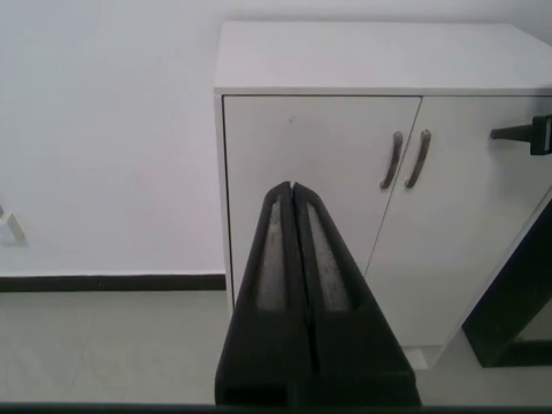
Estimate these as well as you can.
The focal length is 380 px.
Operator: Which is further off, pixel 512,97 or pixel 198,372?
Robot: pixel 198,372
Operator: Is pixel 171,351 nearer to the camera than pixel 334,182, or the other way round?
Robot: pixel 334,182
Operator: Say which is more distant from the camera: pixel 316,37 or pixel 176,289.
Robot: pixel 176,289
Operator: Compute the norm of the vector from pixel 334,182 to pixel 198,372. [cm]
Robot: about 63.7 cm
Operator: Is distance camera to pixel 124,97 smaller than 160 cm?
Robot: yes
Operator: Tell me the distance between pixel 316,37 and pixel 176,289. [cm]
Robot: about 76.6 cm
